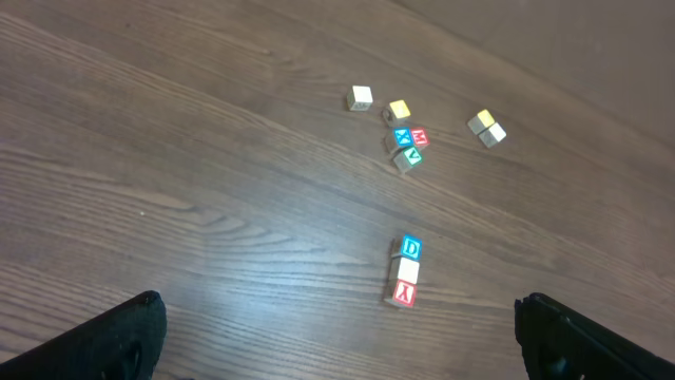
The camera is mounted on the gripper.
Give me the side offset to the small red-framed wooden cube at 402,290, measured from the fingertips. Use centimeters.
right 8.6 cm
Along the approach axis only, how far from the fingertips to the small red-framed wooden cube at 402,290, in centimeters?
~28.8 cm
